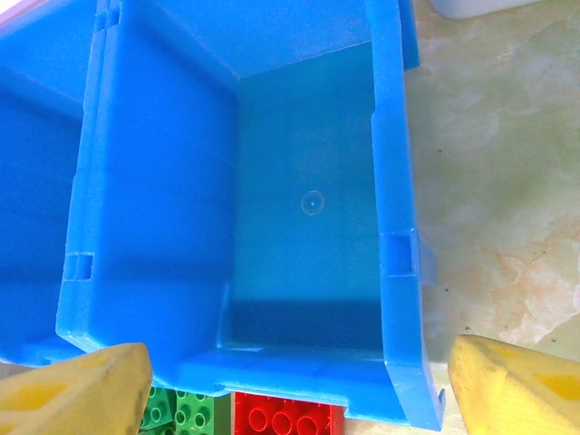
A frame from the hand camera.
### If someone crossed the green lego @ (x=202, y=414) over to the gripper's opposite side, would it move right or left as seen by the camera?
right

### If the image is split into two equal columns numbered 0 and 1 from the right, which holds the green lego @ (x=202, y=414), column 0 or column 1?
column 1

